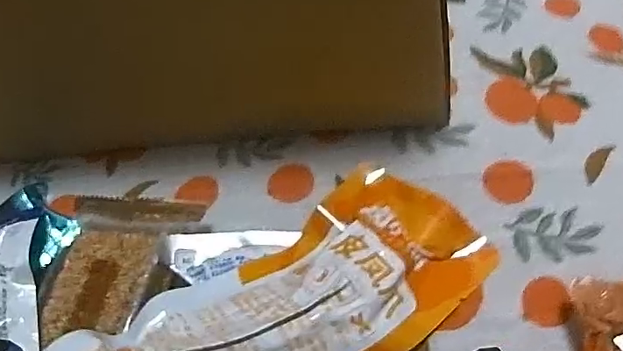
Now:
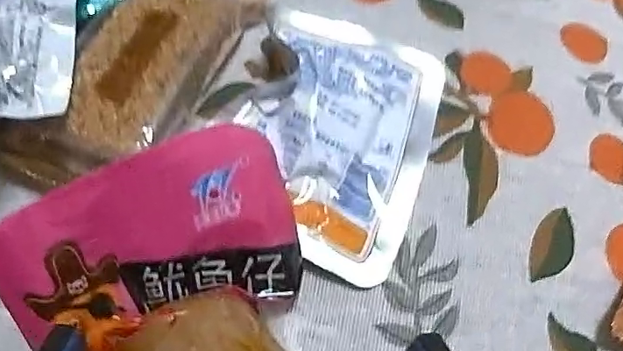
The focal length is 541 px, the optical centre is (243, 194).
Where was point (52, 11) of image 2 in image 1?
[11, 271]
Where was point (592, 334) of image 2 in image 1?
out of view
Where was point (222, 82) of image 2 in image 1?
hidden
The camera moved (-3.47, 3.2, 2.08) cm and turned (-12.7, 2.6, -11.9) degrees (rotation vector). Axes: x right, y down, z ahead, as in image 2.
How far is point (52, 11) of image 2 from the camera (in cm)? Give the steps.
Match in image 1: (11, 271)
Lens distortion: too large to triangulate
Depth by eye ≈ 18.0 cm
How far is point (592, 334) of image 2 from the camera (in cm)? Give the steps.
Match in image 1: out of view, so can't triangulate
Depth by eye ≈ 13.0 cm
